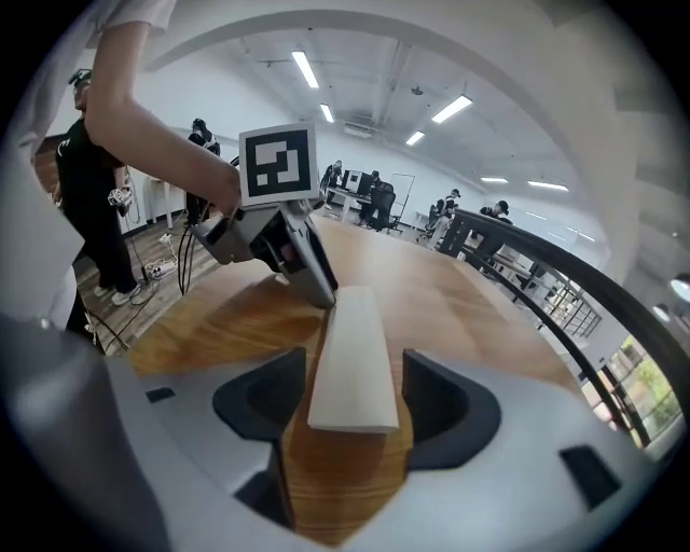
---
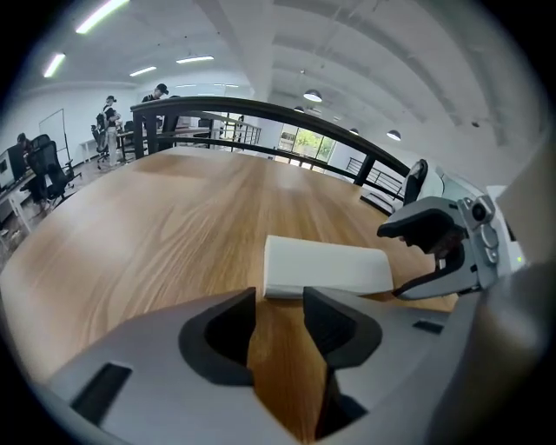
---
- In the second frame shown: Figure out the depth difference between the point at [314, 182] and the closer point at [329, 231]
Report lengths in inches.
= 8.5
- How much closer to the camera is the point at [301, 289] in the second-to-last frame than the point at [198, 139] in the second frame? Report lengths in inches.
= 16.1
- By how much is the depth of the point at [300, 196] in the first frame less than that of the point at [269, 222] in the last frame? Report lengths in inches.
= 2.7
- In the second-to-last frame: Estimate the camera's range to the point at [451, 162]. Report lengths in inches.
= 183.8
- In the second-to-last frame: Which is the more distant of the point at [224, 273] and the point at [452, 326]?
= point at [452, 326]
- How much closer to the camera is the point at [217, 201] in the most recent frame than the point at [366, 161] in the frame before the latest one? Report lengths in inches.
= 189.1
